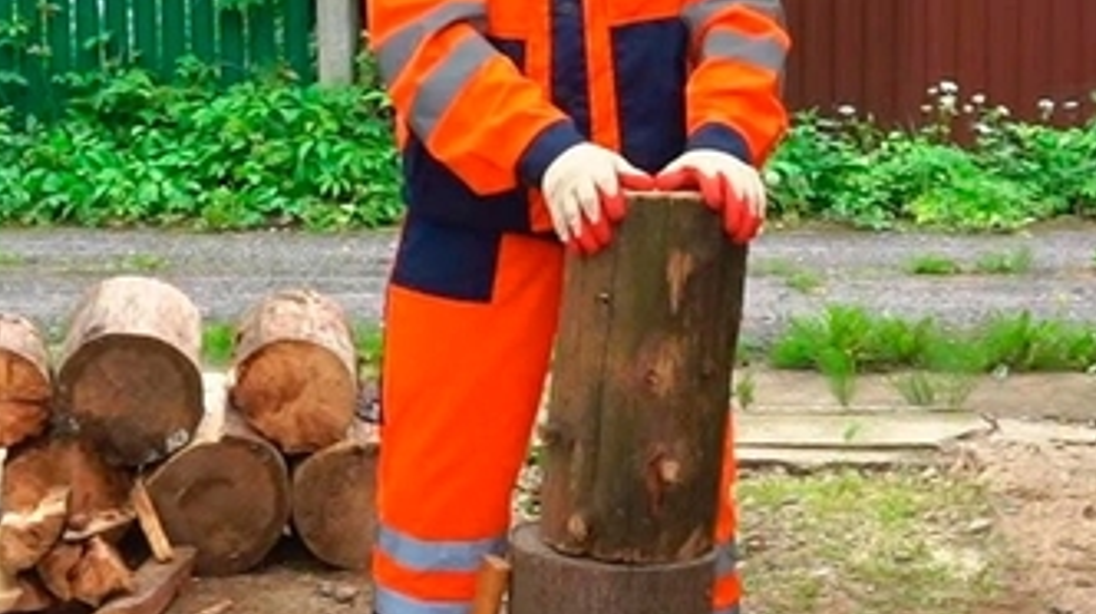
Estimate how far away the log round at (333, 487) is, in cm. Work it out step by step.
Edges: (361, 419), (356, 572)
True size ≈ 34.0 cm
Size in pixels = sqrt((361 - 356)^2 + (572 - 419)^2) = 153 px
Focal length ≈ 2350 px
Distance from the camera = focal length * true size / size in pixels = 2350 * 34.0 / 153 = 522.2 cm
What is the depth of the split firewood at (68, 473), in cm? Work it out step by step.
Edges: (0, 476), (133, 475)
True size ≈ 28.8 cm
Size in pixels = sqrt((133 - 0)^2 + (476 - 475)^2) = 133 px
Distance from the camera = focal length * true size / size in pixels = 2350 * 28.8 / 133 = 508.9 cm
